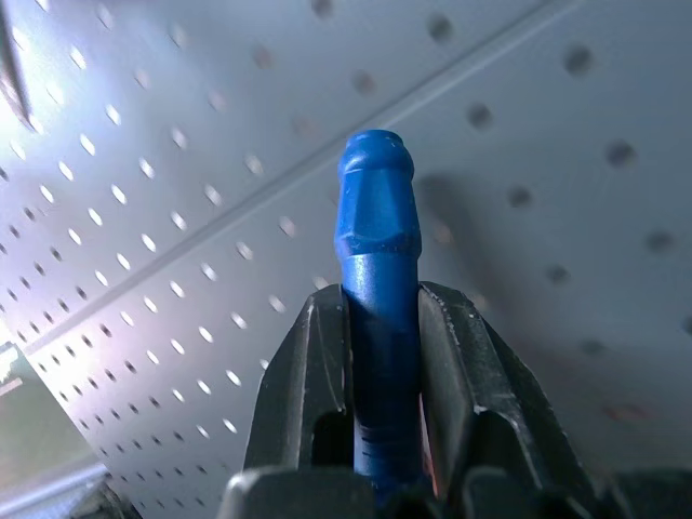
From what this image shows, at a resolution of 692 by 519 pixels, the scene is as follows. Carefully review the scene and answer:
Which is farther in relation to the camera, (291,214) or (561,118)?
(291,214)

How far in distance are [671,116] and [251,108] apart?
116 mm

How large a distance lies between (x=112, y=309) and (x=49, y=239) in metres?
0.047

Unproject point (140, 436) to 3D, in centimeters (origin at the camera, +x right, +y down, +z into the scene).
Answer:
(-11.8, 10.2, 24.5)

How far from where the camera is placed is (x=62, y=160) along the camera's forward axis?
7.22 inches

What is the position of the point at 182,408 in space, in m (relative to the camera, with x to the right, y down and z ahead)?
(-0.083, 0.075, 0.217)

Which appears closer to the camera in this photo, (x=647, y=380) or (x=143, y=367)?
(x=647, y=380)

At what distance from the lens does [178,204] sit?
16.9 cm

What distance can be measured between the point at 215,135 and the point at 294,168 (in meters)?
0.033

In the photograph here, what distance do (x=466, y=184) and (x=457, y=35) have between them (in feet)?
0.125

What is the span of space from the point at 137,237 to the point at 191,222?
0.033 metres

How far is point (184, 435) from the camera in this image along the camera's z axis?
0.739 ft

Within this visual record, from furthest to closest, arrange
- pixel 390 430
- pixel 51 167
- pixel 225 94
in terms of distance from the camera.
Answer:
1. pixel 51 167
2. pixel 225 94
3. pixel 390 430

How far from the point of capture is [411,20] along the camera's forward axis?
110mm

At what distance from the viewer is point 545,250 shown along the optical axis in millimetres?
118

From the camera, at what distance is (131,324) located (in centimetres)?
20.9

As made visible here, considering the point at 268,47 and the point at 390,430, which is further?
the point at 268,47

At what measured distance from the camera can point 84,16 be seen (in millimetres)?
150

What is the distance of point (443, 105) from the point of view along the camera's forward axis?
114 millimetres

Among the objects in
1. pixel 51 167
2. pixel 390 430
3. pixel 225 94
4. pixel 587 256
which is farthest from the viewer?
pixel 51 167

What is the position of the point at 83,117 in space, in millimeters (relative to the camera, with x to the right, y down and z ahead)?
(-104, -58, 169)

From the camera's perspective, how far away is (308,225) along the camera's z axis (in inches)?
5.80

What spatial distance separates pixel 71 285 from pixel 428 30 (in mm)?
208
